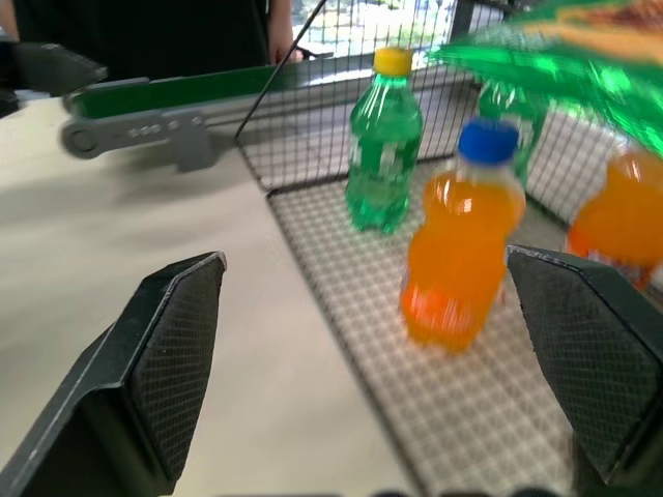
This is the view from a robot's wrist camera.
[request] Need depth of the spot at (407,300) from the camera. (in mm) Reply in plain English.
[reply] It's roughly 270 millimetres from the lens.
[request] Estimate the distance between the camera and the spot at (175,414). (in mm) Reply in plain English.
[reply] Looks like 69 millimetres.
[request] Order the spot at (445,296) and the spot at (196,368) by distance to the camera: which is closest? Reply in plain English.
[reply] The spot at (196,368) is in front.
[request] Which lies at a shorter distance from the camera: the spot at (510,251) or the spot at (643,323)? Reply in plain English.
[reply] The spot at (643,323) is the nearer one.
